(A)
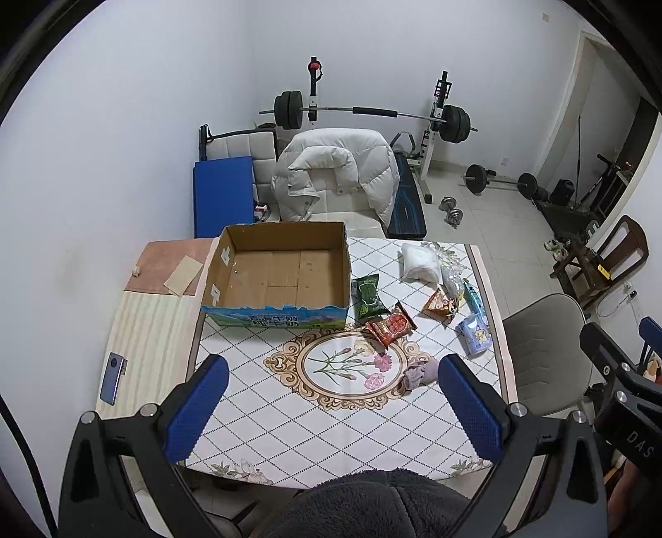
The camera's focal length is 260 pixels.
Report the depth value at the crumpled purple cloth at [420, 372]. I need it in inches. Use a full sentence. The range from the camera to the crumpled purple cloth at [420, 372] is 19.3 inches.
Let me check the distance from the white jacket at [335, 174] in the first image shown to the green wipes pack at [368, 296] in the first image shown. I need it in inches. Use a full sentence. From the white jacket at [335, 174] in the first image shown to the green wipes pack at [368, 296] in the first image shown it is 27.9 inches.
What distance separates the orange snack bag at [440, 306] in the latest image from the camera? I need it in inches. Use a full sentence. The orange snack bag at [440, 306] in the latest image appears at a camera distance of 23.2 inches.
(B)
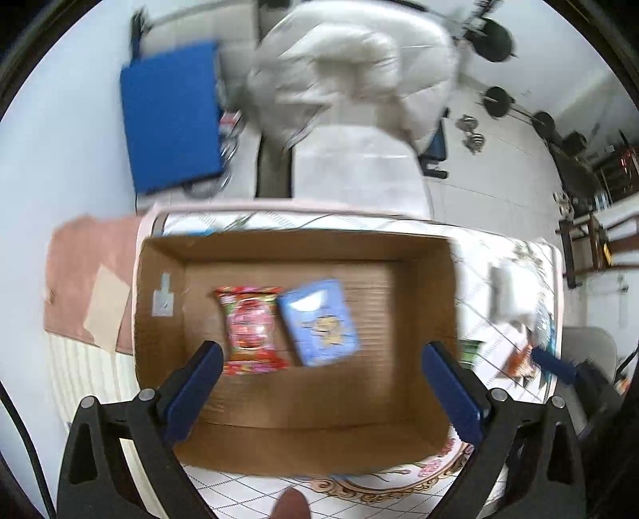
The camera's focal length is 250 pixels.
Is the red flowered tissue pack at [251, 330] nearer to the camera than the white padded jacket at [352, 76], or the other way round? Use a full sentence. Of the two, the white padded jacket at [352, 76] and the red flowered tissue pack at [251, 330], the one nearest the camera is the red flowered tissue pack.
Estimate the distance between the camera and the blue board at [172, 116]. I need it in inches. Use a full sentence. Measured from the camera, the blue board at [172, 116] is 20.1 inches away.
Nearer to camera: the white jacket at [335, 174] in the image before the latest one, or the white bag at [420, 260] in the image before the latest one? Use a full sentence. Comparing the white jacket at [335, 174] in the image before the latest one and the white bag at [420, 260] in the image before the latest one, the smaller distance from the camera belongs to the white bag.
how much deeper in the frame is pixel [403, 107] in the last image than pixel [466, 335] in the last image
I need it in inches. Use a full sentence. Along the optical axis, pixel [403, 107] in the last image lies beyond pixel [466, 335] in the last image by 9.8 inches.
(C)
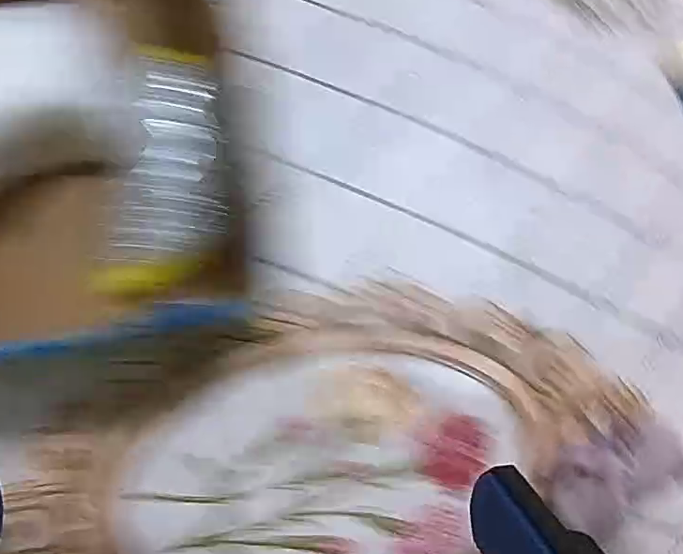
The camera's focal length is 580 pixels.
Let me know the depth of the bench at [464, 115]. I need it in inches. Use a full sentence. Measured from the camera, the bench at [464, 115] is 13.1 inches away.
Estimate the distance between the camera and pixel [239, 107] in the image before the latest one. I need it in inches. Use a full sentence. Pixel [239, 107] in the image before the latest one has a depth from the camera of 27.0 inches.
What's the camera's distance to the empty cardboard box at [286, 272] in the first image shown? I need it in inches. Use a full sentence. Relative to the camera, the empty cardboard box at [286, 272] in the first image shown sits at a depth of 26.7 inches.
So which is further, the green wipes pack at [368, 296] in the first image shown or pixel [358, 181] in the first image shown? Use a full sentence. Between the green wipes pack at [368, 296] in the first image shown and pixel [358, 181] in the first image shown, the greater distance from the camera belongs to pixel [358, 181] in the first image shown.
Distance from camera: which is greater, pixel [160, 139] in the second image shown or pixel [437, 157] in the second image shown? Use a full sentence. Checking pixel [160, 139] in the second image shown against pixel [437, 157] in the second image shown, the farther from the camera turns out to be pixel [437, 157] in the second image shown.
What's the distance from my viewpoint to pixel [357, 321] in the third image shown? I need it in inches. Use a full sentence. The camera sees pixel [357, 321] in the third image shown at a depth of 11.8 inches.
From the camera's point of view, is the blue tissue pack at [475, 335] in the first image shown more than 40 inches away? nope
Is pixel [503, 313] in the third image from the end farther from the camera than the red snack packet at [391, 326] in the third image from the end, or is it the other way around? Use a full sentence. Ranking pixel [503, 313] in the third image from the end and the red snack packet at [391, 326] in the third image from the end by depth, the farther comes out as pixel [503, 313] in the third image from the end.
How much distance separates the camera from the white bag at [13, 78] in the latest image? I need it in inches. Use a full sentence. The range from the camera to the white bag at [13, 78] in the latest image is 8.8 inches.
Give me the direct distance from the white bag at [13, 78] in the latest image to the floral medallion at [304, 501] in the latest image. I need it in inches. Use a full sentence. As the crow flies, the white bag at [13, 78] in the latest image to the floral medallion at [304, 501] in the latest image is 10.0 inches.
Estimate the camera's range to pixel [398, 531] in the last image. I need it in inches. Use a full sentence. From where the picture was taken, pixel [398, 531] in the last image is about 11.1 inches away.
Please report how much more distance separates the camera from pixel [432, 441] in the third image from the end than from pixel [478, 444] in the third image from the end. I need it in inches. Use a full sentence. The range offset of pixel [432, 441] in the third image from the end beyond pixel [478, 444] in the third image from the end is 14.8 inches.
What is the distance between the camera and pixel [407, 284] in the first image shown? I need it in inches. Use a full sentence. The distance from the camera to pixel [407, 284] in the first image shown is 26.4 inches.
